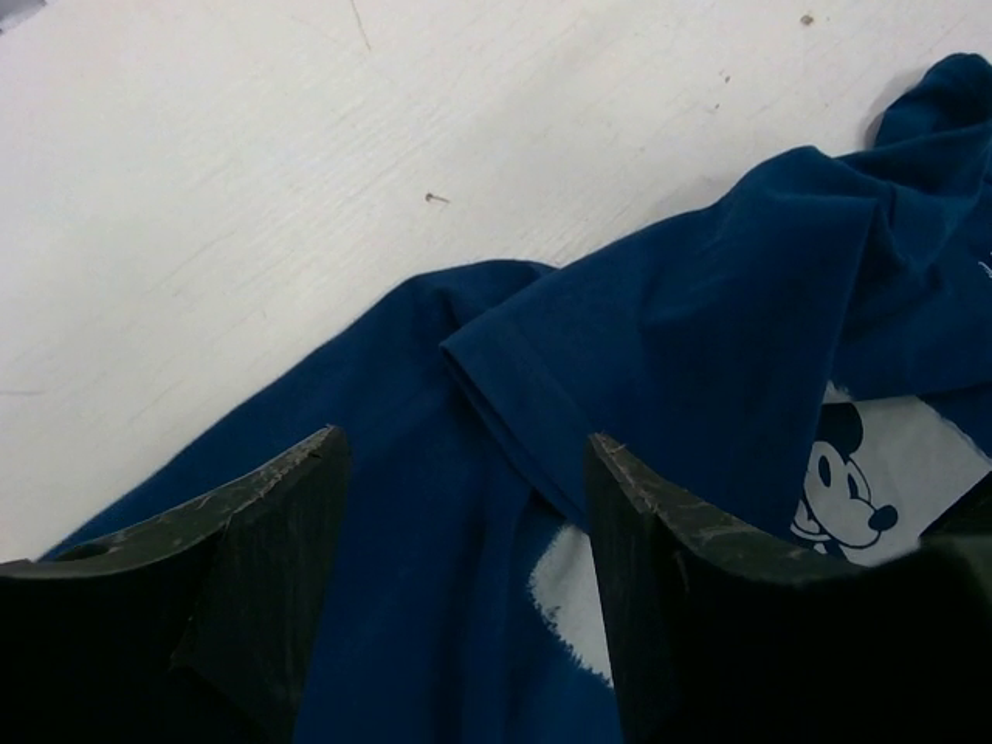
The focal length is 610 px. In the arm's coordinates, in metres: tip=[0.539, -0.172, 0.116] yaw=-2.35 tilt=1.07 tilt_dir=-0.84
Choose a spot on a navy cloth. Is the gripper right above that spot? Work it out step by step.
Navy cloth: pixel (693, 341)
Spot straight below the gripper: (446, 462)
Gap right in the image ≈ 0.084 m
Gap up in the image ≈ 0.041 m
Image right, in the arm's axes = (cos(yaw), sin(yaw)) = (cos(-2.35), sin(-2.35)) = (-0.703, -0.711)
Image up, in the arm's axes = (-sin(yaw), cos(yaw)) = (0.711, -0.703)
Move = gap right * image right + gap up * image up = 0.084 * (-0.703, -0.711) + 0.041 * (0.711, -0.703) = (-0.030, -0.089) m
Goal = tip + move = (0.539, -0.172) + (-0.030, -0.089) = (0.509, -0.261) m
Distance to move = sqrt((-0.030)^2 + (-0.089)^2) = 0.094 m
Lined up (within 0.02 m)? 0.094 >= 0.02, so no
